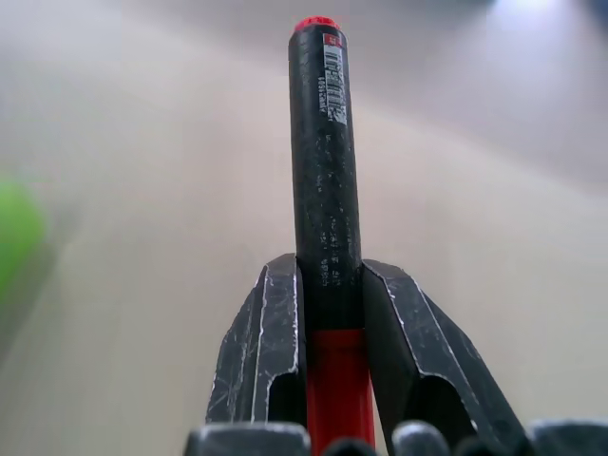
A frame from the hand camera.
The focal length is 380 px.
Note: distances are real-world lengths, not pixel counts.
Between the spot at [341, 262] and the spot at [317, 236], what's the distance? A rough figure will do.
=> 8 mm
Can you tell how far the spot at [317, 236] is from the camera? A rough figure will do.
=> 89 mm
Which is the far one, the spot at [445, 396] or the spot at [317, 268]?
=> the spot at [317, 268]
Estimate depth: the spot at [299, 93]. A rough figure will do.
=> 98 mm
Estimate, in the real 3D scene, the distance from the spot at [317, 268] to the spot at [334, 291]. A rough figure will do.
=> 7 mm
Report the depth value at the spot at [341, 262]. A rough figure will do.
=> 88 mm
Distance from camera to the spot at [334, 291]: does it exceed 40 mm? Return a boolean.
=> true
